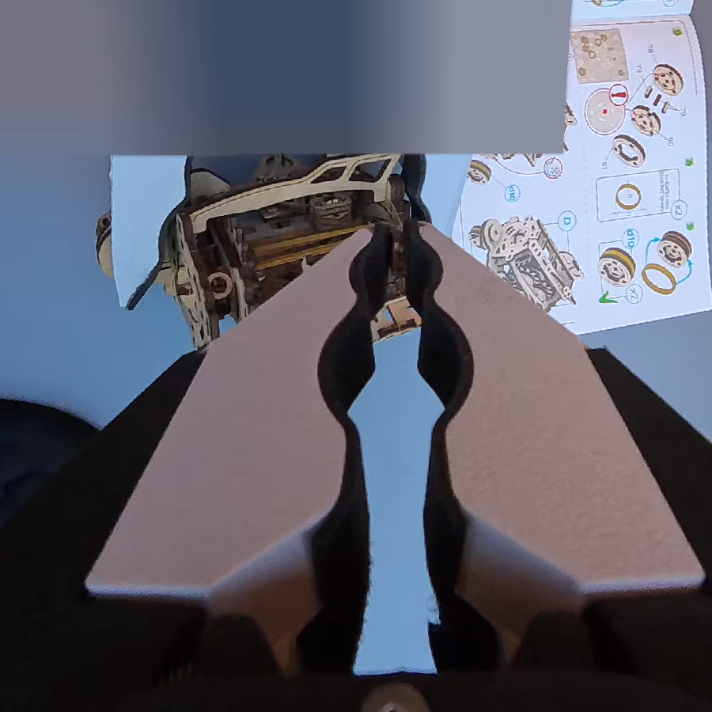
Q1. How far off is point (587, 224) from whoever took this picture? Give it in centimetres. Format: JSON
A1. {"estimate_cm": 30.1}

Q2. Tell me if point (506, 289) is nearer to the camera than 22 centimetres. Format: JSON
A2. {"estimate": true}

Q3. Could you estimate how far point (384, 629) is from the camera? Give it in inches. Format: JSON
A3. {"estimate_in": 12.6}

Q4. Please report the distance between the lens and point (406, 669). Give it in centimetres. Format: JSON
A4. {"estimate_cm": 32.6}

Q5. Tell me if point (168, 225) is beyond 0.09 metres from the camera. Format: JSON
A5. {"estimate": true}

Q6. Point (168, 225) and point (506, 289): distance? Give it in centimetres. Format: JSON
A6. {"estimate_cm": 12.9}

